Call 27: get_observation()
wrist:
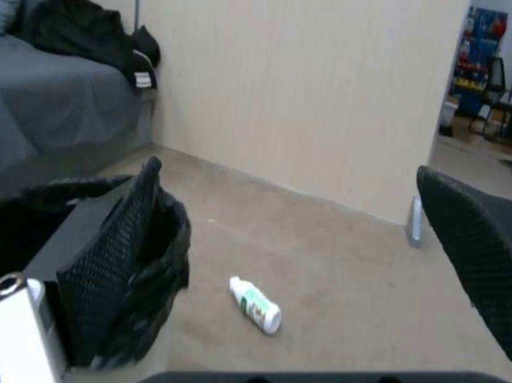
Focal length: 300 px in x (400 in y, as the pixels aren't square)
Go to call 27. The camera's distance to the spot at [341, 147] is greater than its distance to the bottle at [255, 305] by 2 feet.
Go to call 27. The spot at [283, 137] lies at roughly 4 feet from the camera.
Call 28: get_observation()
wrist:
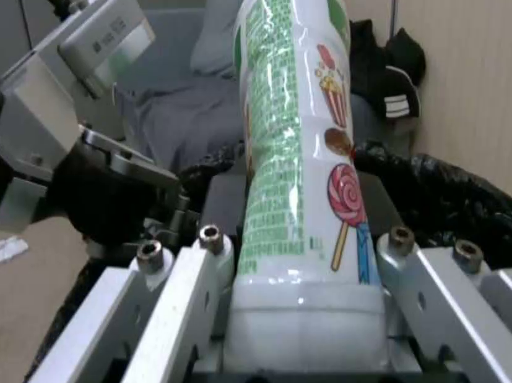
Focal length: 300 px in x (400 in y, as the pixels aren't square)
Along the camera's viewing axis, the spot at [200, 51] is 5 feet out.
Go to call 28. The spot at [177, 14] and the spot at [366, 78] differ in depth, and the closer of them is the spot at [366, 78].
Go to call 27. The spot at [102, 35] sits 4 feet from the camera.
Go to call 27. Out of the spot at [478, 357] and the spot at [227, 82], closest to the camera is the spot at [478, 357].
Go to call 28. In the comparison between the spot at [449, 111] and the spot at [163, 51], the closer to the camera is the spot at [449, 111].
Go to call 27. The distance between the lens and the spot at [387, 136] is 4 feet.
